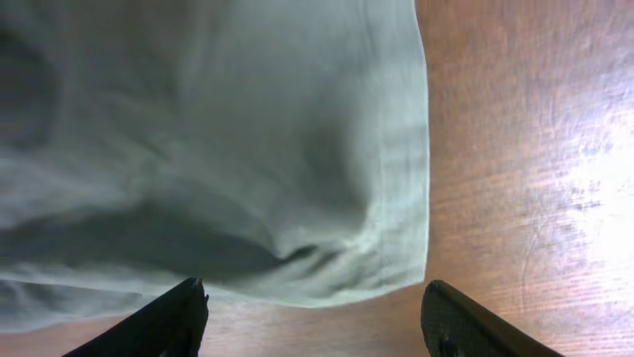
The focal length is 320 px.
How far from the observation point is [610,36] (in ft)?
0.329

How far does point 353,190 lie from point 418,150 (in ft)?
0.103

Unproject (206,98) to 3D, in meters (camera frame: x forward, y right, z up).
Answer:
(0.139, -0.047, 0.034)

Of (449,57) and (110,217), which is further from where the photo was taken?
(110,217)

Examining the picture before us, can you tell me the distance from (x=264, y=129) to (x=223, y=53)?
1.37 inches

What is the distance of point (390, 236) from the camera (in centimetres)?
14.3

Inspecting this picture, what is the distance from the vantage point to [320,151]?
0.448 feet

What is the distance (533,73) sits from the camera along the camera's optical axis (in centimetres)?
10.9

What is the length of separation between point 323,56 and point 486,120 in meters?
0.066

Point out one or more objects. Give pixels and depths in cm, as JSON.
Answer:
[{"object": "hem", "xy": [397, 198], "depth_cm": 13.6}]

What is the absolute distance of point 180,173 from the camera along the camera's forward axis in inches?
6.05

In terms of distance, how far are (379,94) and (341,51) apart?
0.072 feet

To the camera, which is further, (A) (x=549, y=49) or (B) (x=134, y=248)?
(B) (x=134, y=248)

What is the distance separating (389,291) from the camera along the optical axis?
15.8cm

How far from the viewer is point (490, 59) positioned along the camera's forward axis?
111 mm

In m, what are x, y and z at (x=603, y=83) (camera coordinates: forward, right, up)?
(0.105, 0.096, 0.031)

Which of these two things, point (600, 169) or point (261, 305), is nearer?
point (600, 169)

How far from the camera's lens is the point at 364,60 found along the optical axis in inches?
4.75
